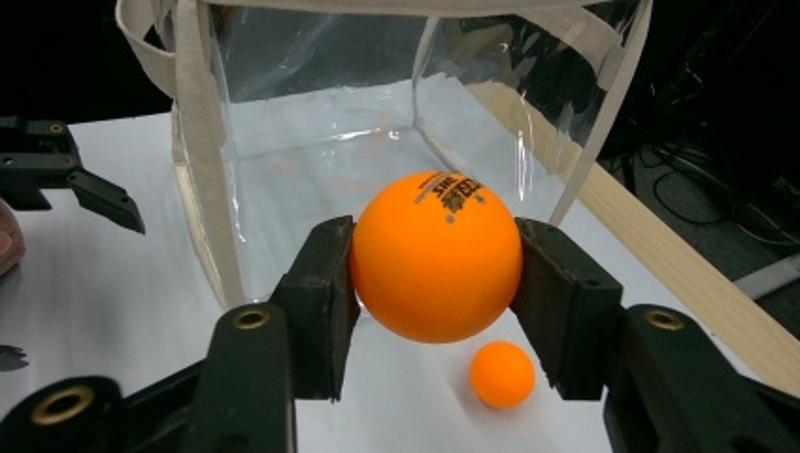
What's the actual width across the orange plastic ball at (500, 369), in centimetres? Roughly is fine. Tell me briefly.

Maybe 4 centimeters.

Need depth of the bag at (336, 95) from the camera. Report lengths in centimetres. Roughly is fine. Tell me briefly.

It's 46 centimeters away.

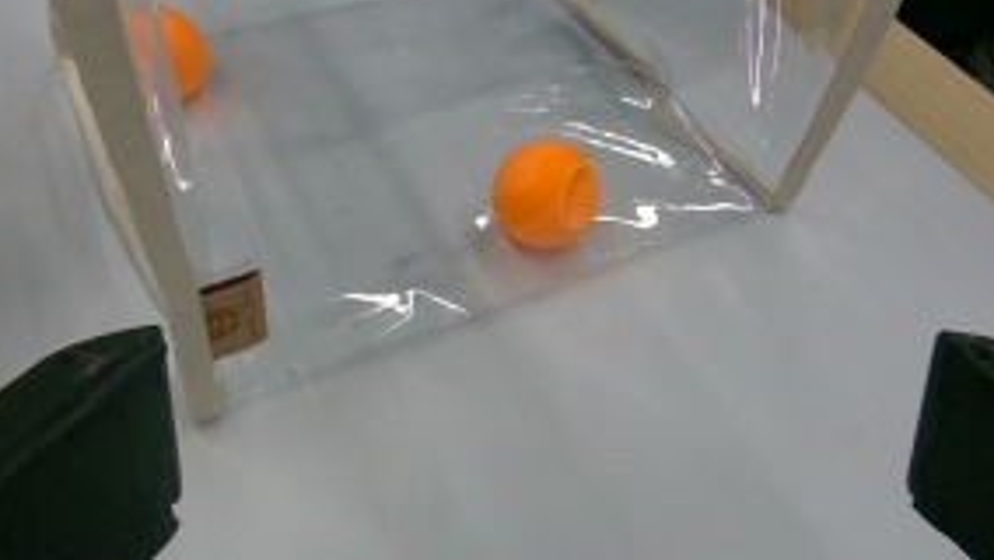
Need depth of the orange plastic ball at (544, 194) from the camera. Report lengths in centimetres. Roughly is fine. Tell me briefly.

It's 27 centimeters away.

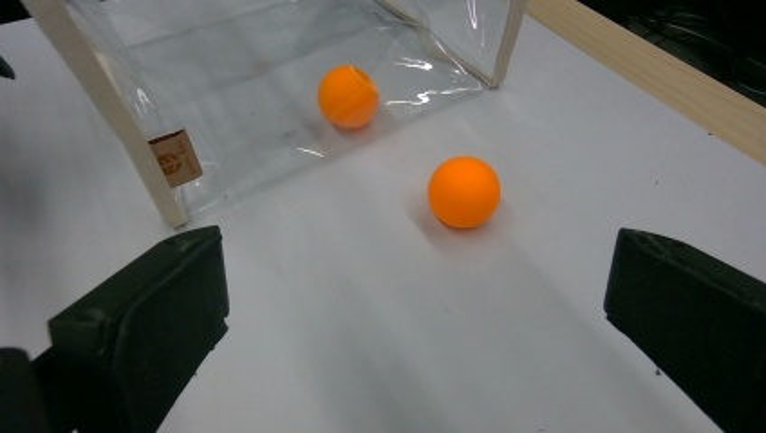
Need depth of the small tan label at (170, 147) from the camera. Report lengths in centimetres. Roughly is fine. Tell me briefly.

It's 19 centimeters away.

